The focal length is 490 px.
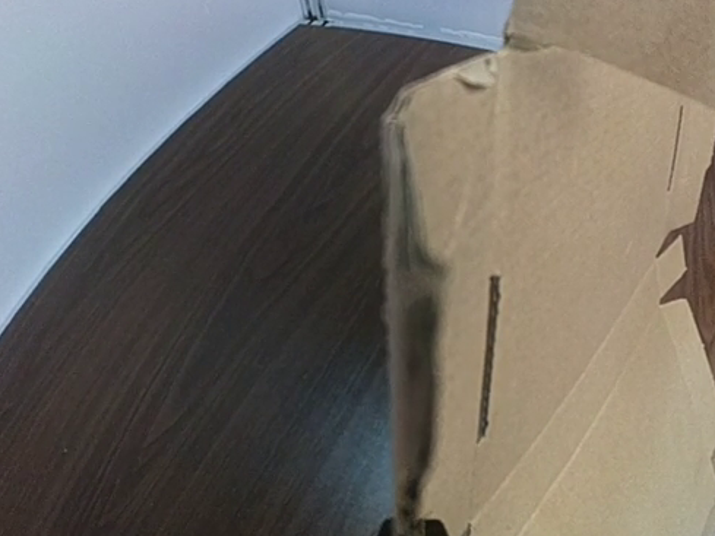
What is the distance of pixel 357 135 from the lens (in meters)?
0.534

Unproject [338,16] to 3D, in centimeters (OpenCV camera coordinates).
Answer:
(-3.8, -40.6, 72.9)

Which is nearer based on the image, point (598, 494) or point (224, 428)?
point (598, 494)

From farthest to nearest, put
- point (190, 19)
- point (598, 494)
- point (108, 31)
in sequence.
1. point (190, 19)
2. point (108, 31)
3. point (598, 494)

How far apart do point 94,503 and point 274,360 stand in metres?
0.192

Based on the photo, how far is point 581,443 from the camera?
11.74 inches

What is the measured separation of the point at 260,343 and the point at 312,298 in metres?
0.057

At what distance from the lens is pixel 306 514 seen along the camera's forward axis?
0.306 m

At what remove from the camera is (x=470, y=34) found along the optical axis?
2.108 feet

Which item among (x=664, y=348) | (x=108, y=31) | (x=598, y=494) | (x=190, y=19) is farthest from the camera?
(x=190, y=19)

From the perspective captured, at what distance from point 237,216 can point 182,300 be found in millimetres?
103

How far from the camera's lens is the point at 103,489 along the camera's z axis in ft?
1.082

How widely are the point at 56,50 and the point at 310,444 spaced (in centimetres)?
46.2

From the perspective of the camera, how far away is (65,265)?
477 millimetres

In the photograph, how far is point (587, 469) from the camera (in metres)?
0.290

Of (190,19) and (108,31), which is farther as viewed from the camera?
(190,19)

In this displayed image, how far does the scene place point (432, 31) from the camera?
0.663 m

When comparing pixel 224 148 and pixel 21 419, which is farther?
pixel 224 148

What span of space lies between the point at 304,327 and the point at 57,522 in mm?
266

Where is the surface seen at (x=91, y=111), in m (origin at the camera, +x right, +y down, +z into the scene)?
(-0.304, -0.177, 0.488)

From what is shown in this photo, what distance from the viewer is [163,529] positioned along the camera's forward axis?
310 mm

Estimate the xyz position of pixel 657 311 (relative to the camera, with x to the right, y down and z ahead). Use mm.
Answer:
(244, 35, 349)

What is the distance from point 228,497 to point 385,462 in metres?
0.117
